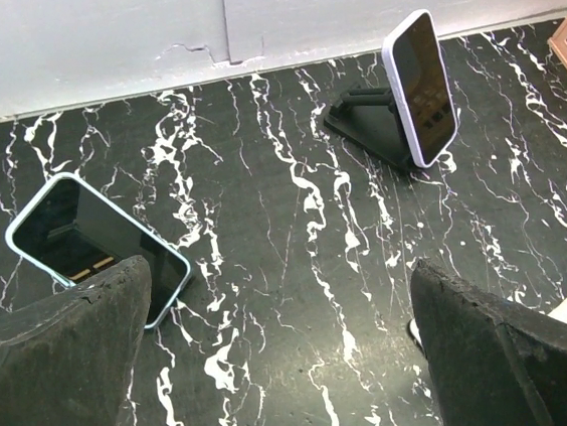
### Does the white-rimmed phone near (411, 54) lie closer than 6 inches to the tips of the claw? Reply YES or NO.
NO

